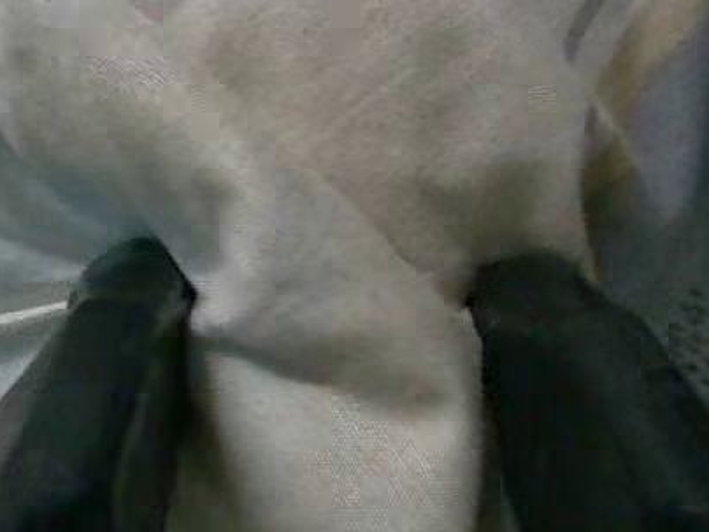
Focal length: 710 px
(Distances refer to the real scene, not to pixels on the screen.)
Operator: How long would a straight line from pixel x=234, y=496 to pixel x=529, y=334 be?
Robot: 40 mm.
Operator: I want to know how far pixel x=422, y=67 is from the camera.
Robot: 76 mm.
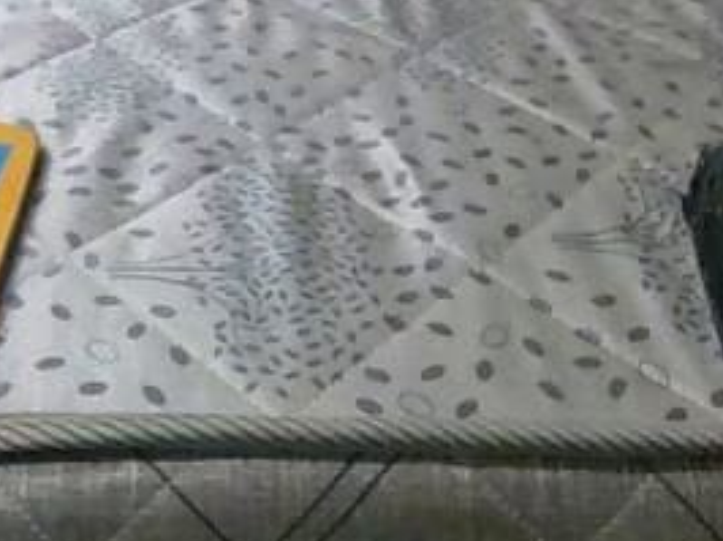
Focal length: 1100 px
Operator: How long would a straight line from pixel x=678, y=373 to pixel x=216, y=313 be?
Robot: 149 mm.
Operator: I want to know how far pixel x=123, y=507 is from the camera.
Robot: 322 mm.
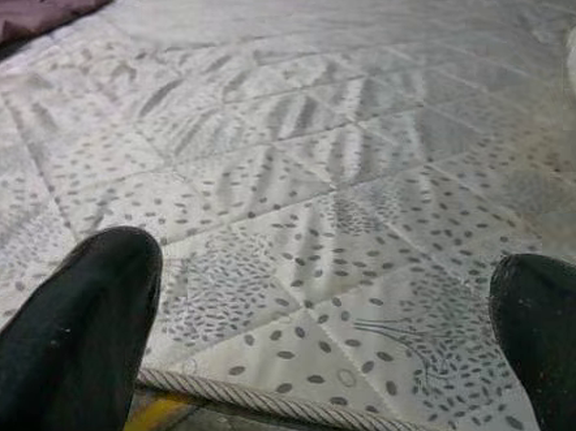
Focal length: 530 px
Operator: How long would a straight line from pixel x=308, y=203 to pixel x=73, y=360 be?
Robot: 356 mm.
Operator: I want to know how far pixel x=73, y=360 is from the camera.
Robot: 64 mm.
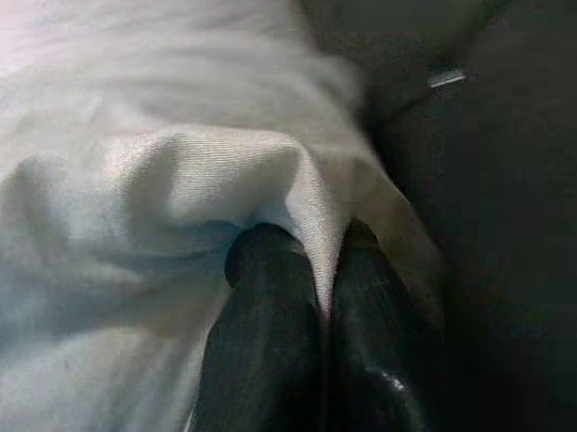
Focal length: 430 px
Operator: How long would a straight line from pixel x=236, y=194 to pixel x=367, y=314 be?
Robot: 32 mm.
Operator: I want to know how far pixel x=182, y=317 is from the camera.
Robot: 95 mm.
